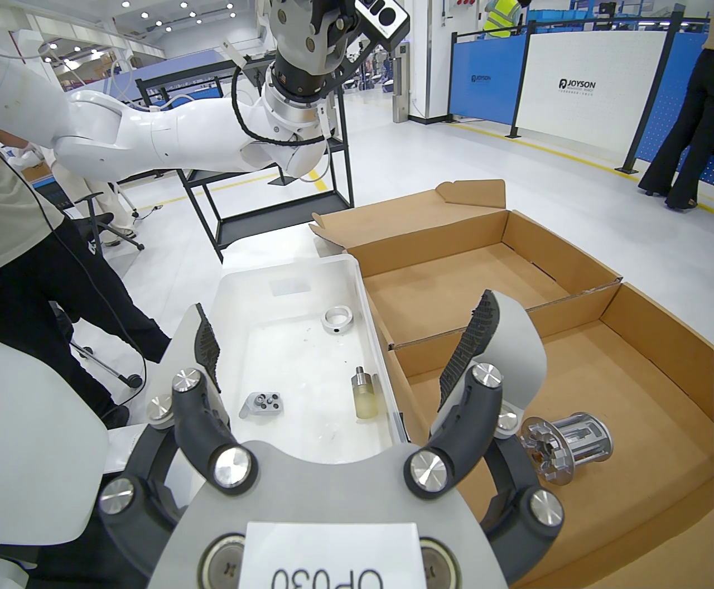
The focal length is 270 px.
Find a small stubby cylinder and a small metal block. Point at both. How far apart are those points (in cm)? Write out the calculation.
Small stubby cylinder: pixel (365, 395), depth: about 30.2 cm
Small metal block: pixel (263, 402), depth: about 31.0 cm
Difference in the image plane: about 11.6 cm
Depth difference = 31.0 - 30.2 = 0.8 cm
Straight-line distance = sqrt(difference in the image plane^2 + depth difference^2) = sqrt(11.6^2 + 0.8^2) = 11.6 cm
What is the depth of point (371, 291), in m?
0.461
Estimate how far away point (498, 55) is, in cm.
306.4
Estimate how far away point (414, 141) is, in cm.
359.0
